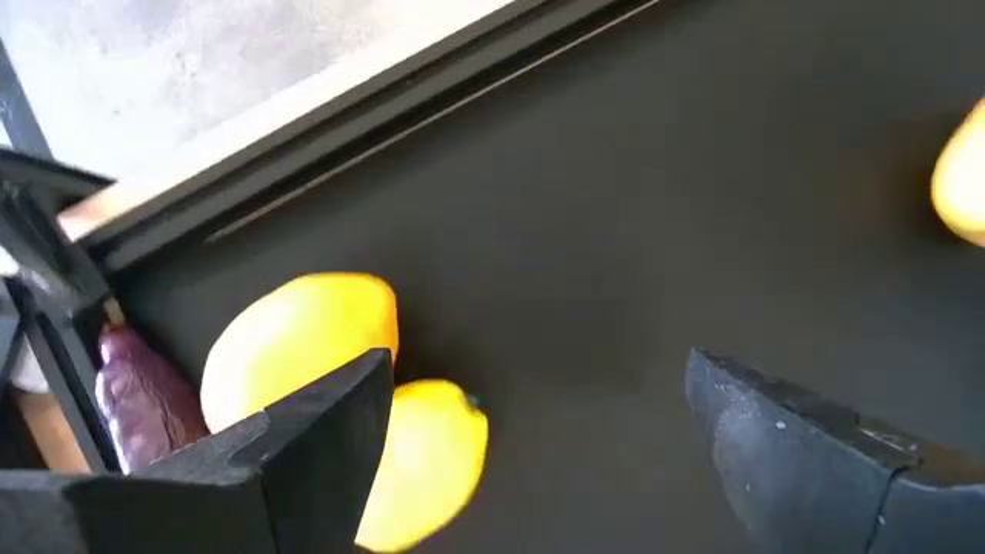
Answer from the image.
Tell me whether the hand should shift up or down, as the wrist camera sees it, to point at the purple eggplant. Answer: In the wrist camera frame, the gripper points at the purple eggplant by going down.
To center the gripper on the purple eggplant, go left or right? Answer: To bring the tool in line with the purple eggplant, nudge it left.
Range to the purple eggplant? Answer: The depth of the purple eggplant is 0.191 meters.
